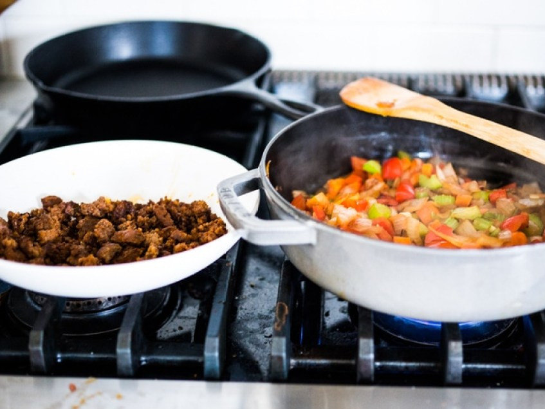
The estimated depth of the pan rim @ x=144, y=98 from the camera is forty inches.
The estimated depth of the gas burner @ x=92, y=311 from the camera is thirty-six inches.
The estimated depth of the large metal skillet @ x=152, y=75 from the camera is forty-seven inches.
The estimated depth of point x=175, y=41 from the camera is forty-eight inches.
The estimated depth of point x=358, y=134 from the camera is forty-two inches.
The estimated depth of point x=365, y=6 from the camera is forty-eight inches.
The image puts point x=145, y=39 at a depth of forty-eight inches.
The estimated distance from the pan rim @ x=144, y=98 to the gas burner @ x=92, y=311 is nine inches.
